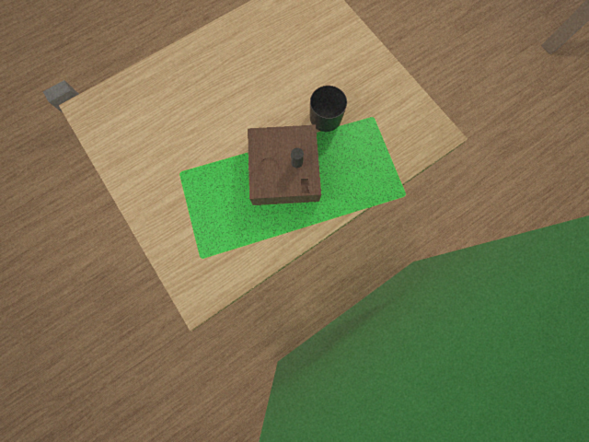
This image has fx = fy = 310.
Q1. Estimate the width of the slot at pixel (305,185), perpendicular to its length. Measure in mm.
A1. 19

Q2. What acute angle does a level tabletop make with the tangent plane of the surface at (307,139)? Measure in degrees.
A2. 0

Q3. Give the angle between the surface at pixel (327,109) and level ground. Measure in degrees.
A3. 0

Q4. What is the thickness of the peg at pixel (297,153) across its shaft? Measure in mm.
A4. 29

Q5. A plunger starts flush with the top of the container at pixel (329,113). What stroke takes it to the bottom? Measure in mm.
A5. 67

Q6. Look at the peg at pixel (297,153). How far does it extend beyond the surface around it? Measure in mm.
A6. 51

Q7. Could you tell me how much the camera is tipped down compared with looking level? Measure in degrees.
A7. 77

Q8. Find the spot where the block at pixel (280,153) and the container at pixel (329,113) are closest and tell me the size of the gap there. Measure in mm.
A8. 18

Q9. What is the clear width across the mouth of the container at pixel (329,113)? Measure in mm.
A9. 92

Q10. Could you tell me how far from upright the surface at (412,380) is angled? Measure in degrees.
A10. 0

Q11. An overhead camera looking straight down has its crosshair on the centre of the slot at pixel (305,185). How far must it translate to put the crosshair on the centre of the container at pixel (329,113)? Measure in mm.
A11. 229

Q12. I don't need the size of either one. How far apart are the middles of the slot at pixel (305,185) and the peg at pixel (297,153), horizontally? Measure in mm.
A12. 64

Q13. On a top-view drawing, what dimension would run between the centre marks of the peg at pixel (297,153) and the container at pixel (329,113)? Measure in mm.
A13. 179

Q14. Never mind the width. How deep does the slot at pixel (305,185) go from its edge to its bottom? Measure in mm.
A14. 10

